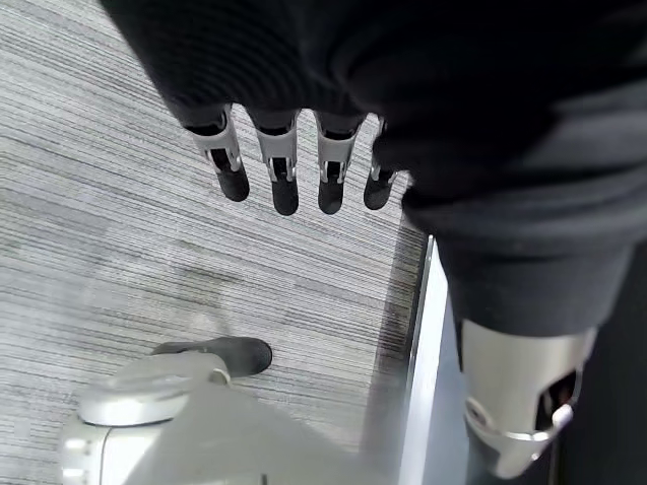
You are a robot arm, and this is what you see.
Query: Give me the depth of the spot at x=283, y=202.
(A) 360 mm (B) 52 mm (C) 189 mm (D) 99 mm
Result: C
Query: Which object, the spot at x=247, y=471 or the spot at x=40, y=96, has more distance to the camera?
(A) the spot at x=247, y=471 (B) the spot at x=40, y=96
Result: B
Query: Now determine: the spot at x=113, y=201 or the spot at x=190, y=23, which is farther from the camera?
(A) the spot at x=190, y=23 (B) the spot at x=113, y=201
Result: B
Query: How far back from the lens is the spot at x=489, y=437?
(A) 43 mm (B) 78 mm
Result: B
Query: What's the z-distance of the spot at x=182, y=110 from the camera?
(A) 30 mm (B) 53 mm (C) 94 mm
Result: C
